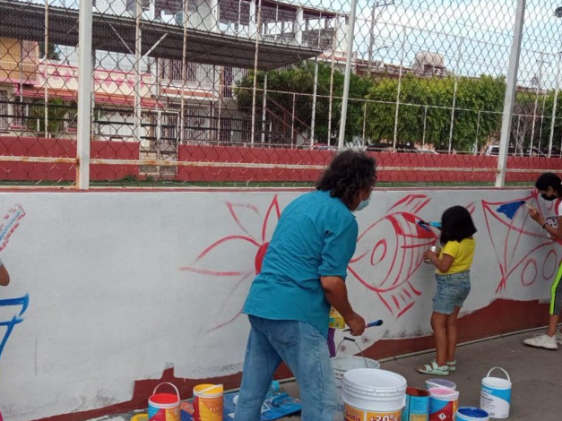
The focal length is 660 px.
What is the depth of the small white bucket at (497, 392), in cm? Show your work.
Edges: (497, 366), (493, 418)
Physical size ≈ 35.3 cm
Apparent size = √((497 − 493)² + (418 − 366)²) = 52 px
Depth = focal length × physical size / apparent size = 660 × 35.3 / 52 = 448.0 cm
